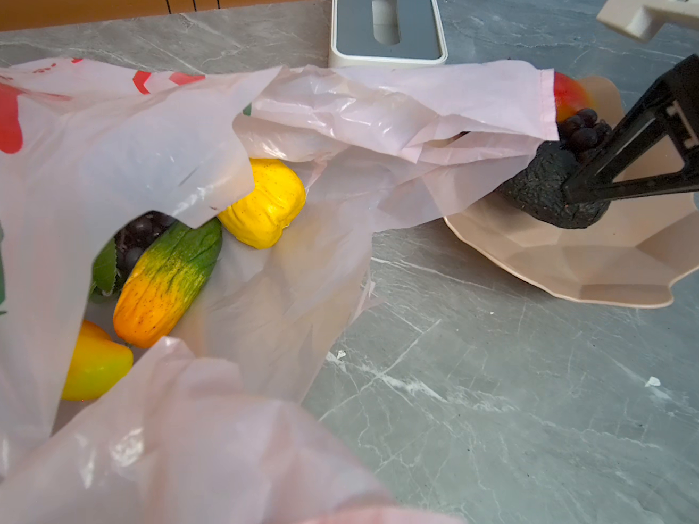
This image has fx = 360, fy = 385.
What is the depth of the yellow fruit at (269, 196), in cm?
27.8
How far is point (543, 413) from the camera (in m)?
0.273
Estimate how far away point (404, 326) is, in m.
0.300
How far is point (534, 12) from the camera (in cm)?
53.7
